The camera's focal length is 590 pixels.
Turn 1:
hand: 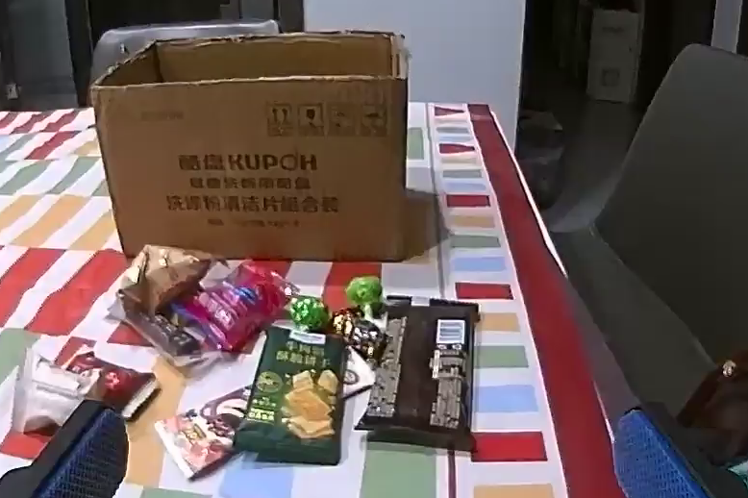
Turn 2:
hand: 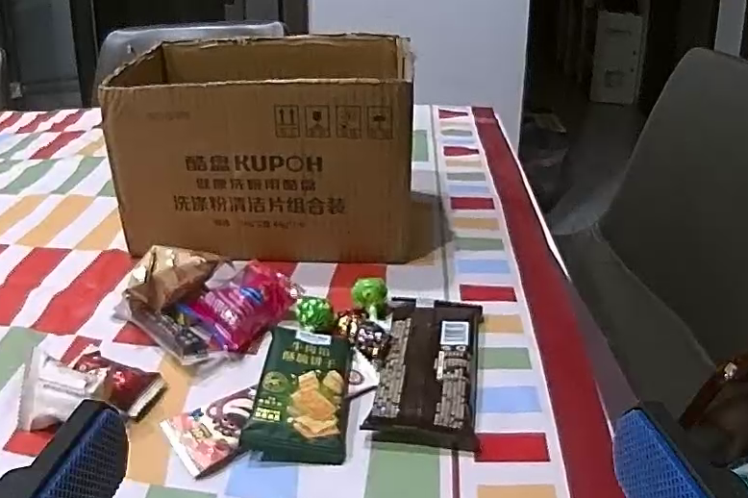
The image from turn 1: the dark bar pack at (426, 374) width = 56mm
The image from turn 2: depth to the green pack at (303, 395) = 310mm
